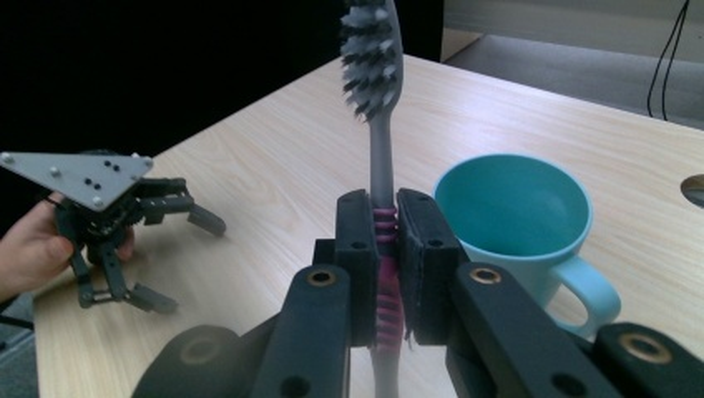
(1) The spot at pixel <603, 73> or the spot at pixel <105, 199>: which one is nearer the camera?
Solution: The spot at pixel <105, 199>
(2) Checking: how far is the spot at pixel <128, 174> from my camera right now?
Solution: Approximately 287 mm
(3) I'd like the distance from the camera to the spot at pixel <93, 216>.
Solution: Approximately 296 mm
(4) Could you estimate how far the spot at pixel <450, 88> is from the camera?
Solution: Approximately 509 mm
